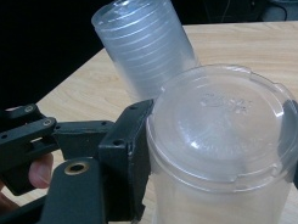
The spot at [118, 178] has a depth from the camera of 7.5 cm.
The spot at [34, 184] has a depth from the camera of 17.7 cm.
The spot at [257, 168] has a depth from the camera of 7.1 cm.
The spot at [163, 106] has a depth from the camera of 9.0 cm.
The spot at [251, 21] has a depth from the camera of 159.6 cm.
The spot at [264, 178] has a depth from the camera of 7.0 cm.
